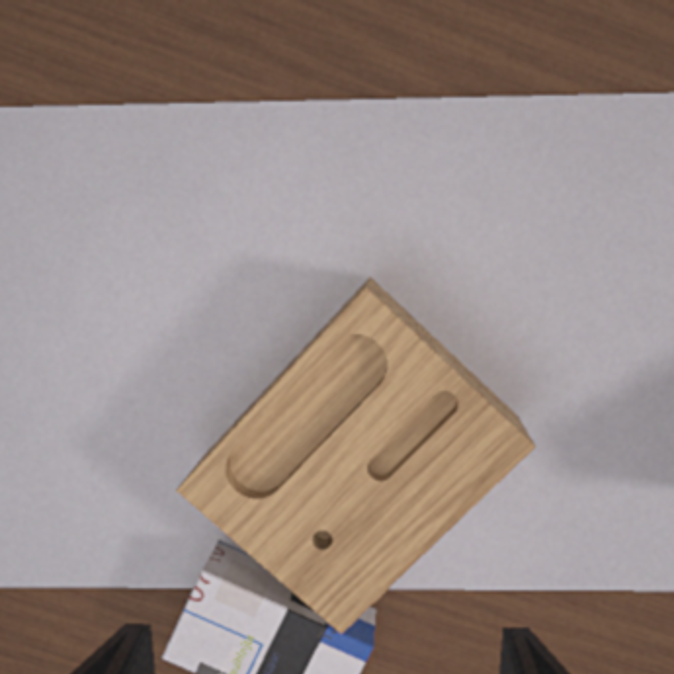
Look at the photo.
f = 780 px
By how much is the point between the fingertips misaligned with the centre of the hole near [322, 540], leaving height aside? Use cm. About 6.6 cm
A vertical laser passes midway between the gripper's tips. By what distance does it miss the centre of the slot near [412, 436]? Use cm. About 2.4 cm
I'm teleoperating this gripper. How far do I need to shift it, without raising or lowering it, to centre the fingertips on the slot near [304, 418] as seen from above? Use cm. About 2.8 cm
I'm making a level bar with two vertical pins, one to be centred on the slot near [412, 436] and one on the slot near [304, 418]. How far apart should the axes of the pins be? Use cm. About 4.7 cm
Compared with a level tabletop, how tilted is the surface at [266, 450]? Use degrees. About 0°
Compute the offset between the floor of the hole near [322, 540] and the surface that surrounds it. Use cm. About 1.2 cm
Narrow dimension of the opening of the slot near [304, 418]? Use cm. About 2.7 cm
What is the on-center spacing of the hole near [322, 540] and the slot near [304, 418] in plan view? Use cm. About 5.7 cm
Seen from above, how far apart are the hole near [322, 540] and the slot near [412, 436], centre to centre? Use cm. About 6.3 cm
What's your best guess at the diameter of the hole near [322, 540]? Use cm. About 0.9 cm
